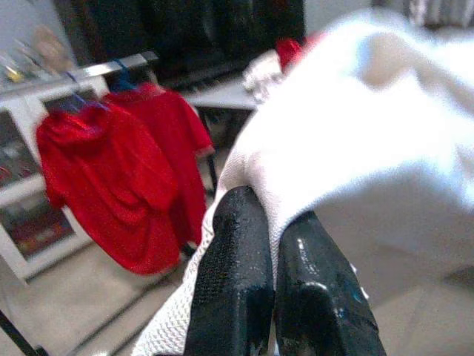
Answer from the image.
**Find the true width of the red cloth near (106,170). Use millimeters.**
I'd estimate 396 mm.

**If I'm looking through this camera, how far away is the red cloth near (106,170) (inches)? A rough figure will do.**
I'd say 36 in.

